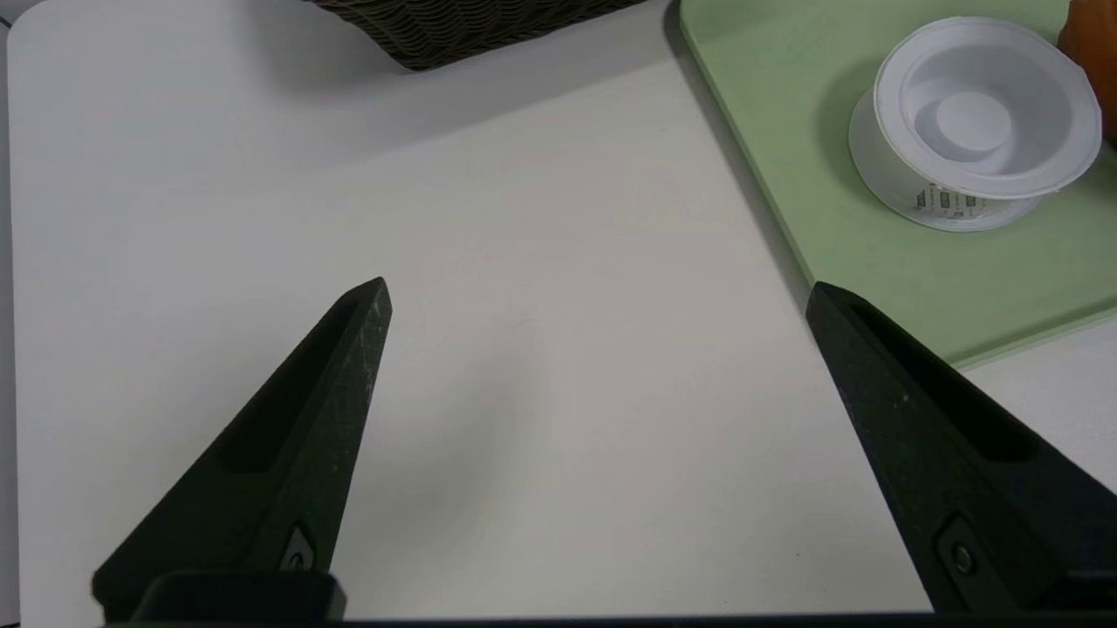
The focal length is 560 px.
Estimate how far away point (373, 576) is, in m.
0.268
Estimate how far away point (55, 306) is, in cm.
32.6
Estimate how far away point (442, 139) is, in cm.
34.0
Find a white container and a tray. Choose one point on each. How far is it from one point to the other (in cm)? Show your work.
White container: at (975, 125), depth ≈ 28.8 cm
Tray: at (995, 289), depth ≈ 28.5 cm
Gap in the image plane ≈ 8.5 cm
Depth gap = 28.8 - 28.5 = 0.3 cm
Distance = sqrt(gap in the image plane^2 + depth gap^2) = sqrt(8.5^2 + 0.3^2) = 8.5 cm
